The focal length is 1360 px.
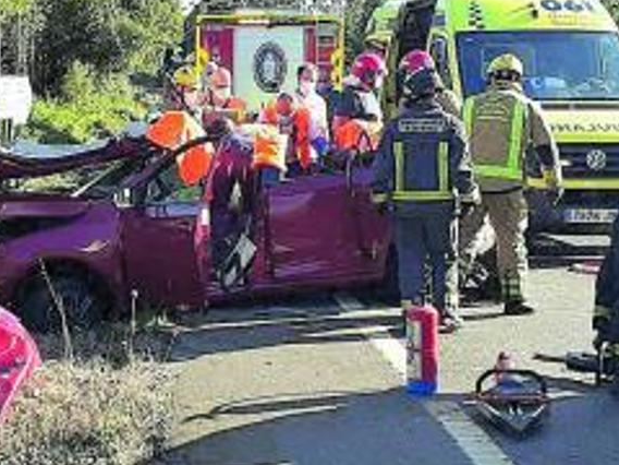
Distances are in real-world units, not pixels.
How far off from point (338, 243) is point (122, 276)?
1.82m

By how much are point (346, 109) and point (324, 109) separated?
5.26 ft

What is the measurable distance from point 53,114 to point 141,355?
24.9 metres

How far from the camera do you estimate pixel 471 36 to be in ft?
46.4

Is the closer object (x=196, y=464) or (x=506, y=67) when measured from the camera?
(x=196, y=464)

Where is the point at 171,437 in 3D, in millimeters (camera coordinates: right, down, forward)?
(-729, 1081, 7204)

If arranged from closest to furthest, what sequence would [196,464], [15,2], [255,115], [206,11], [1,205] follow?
[196,464]
[1,205]
[255,115]
[206,11]
[15,2]

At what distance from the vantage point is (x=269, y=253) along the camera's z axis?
35.1 ft

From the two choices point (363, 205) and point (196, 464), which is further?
point (363, 205)

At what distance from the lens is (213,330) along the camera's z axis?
10.3 metres

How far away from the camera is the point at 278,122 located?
40.6 ft

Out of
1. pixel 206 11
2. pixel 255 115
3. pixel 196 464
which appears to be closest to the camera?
pixel 196 464

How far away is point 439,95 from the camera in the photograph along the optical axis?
10826 millimetres

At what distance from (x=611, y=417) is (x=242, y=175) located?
391 cm

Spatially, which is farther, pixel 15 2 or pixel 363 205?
pixel 15 2

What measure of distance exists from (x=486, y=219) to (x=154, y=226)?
2682 mm

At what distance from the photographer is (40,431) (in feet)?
22.1

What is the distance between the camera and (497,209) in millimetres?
10465

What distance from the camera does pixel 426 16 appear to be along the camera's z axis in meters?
16.4

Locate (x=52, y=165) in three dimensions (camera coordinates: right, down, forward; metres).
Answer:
(-2.00, -0.52, 10.61)

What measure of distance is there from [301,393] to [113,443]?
1.84 m

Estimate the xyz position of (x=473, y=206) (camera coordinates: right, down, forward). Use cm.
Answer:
(120, -19, 997)

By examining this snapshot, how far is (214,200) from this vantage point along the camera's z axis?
10224mm
